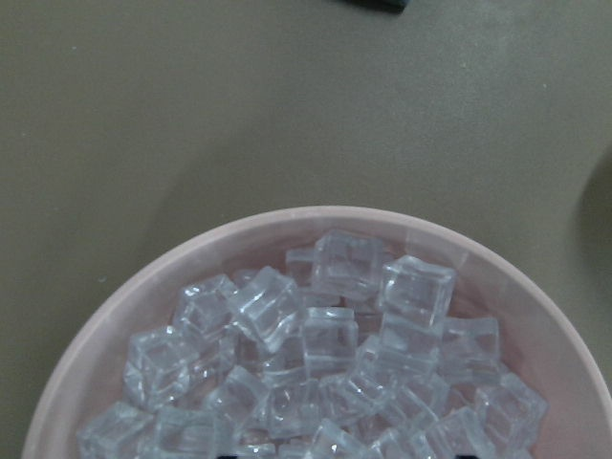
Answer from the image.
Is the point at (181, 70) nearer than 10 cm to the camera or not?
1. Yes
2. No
2. No
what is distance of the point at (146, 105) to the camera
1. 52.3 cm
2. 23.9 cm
2. 23.9 cm
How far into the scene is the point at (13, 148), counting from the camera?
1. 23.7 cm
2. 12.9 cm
1. 23.7 cm
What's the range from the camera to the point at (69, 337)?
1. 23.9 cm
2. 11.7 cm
1. 23.9 cm
